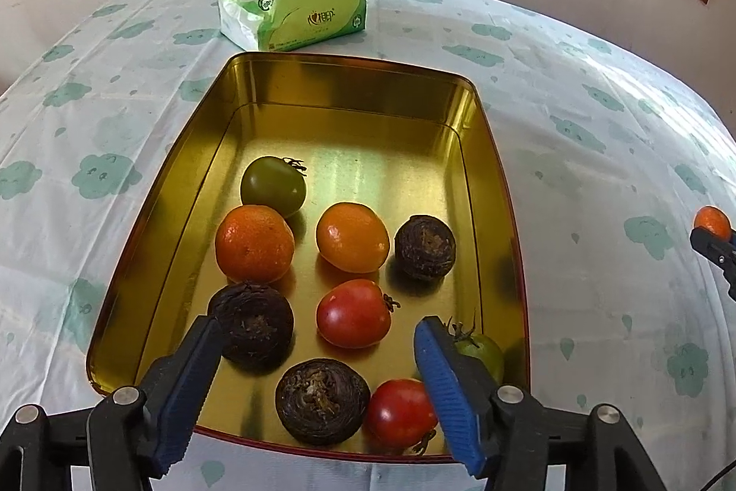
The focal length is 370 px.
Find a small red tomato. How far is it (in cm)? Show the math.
Pixel: (354, 316)
Opposite edges: (331, 342), (379, 288)
Apparent span = √((379 − 331)² + (342 − 288)²) = 72 px
Real span ≈ 3.3 cm
Depth = focal length × real span / apparent span = 370 × 3.3 / 72 = 17.0 cm
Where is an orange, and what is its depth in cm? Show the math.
Pixel: (351, 233)
Opposite edges: (316, 238), (389, 238)
Apparent span = 389 − 316 = 73 px
Real span ≈ 3.7 cm
Depth = focal length × real span / apparent span = 370 × 3.7 / 73 = 18.8 cm
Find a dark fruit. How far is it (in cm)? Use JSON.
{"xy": [321, 399], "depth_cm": 13.6}
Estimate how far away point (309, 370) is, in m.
0.146
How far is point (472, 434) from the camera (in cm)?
6.6
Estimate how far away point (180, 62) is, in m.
0.328
